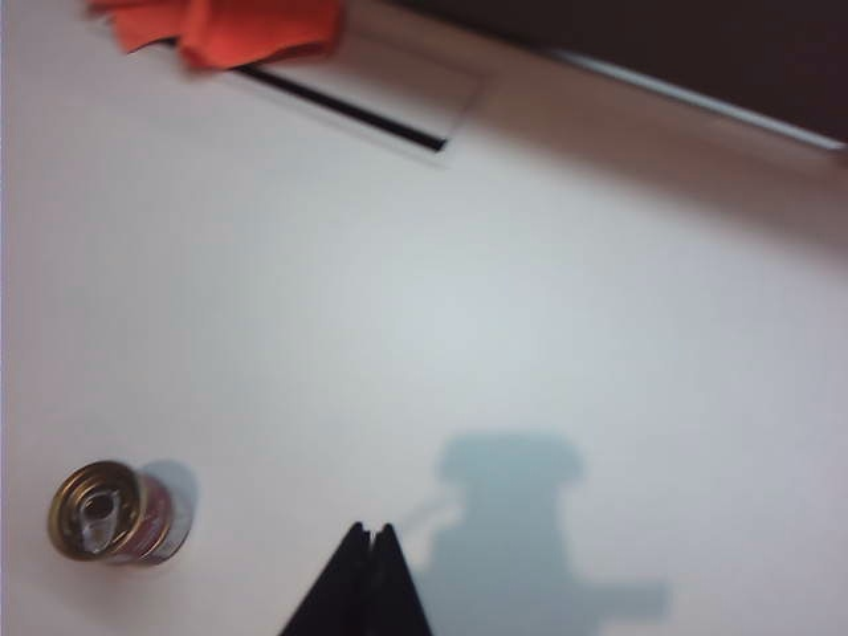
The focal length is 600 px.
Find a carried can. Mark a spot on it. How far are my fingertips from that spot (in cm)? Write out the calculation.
Where the fingertips would meet: at (375, 550), depth: about 9.6 cm
Carried can: at (115, 516), depth: about 33.8 cm
Ahead = object depth - fingertip depth = 33.8 - 9.6 = 24.2 cm
Right of the fingertips: about -16.7 cm
Down from the fingertips: about 7.4 cm
Total distance = sqrt(ahead^2 + right^2 + down^2) = sqrt(24.2^2 + (-16.7)^2 + 7.4^2) = 30.3 cm
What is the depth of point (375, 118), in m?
0.530
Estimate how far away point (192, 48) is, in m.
0.532
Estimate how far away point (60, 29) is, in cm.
59.0
